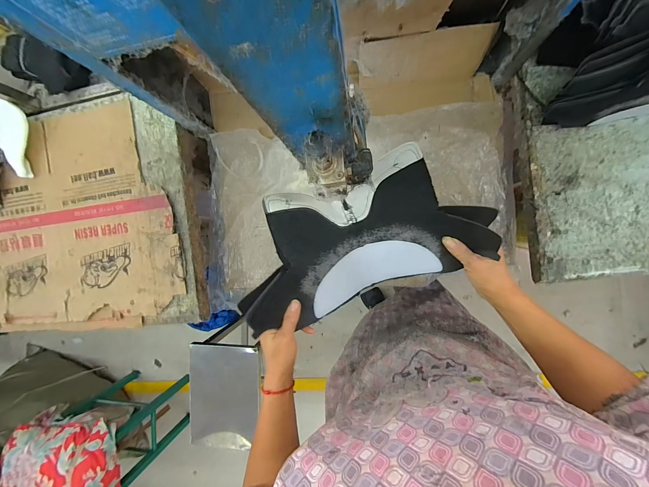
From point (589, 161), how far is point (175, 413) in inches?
68.61

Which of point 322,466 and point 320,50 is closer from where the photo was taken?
point 320,50

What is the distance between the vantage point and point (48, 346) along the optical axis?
1500 millimetres

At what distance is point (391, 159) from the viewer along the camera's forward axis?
39.8 centimetres

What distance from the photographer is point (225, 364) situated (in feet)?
2.816

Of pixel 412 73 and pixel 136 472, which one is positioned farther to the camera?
pixel 136 472

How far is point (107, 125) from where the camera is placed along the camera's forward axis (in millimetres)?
598

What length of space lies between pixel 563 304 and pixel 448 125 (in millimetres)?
1054

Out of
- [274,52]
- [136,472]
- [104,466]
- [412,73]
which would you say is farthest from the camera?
[136,472]

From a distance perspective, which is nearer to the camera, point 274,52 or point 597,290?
point 274,52

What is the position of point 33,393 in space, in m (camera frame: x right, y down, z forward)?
(-1.199, 0.619, 1.127)

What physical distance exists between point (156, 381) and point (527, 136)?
1831 mm

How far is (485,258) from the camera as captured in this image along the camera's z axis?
14.71 inches

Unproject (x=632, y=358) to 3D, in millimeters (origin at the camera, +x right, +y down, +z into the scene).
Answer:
(1218, 457, 1083)

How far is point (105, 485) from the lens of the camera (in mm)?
954

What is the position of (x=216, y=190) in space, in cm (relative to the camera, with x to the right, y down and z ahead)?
(-26.5, -12.9, 66.9)

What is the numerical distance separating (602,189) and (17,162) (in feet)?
3.971

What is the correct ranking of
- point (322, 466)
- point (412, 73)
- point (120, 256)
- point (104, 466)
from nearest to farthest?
point (322, 466) < point (412, 73) < point (120, 256) < point (104, 466)

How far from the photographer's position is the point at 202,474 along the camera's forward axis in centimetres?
142.3

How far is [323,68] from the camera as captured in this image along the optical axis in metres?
0.139

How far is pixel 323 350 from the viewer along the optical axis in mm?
1305

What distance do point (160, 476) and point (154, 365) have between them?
1.812 feet

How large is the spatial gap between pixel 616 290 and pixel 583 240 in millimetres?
954
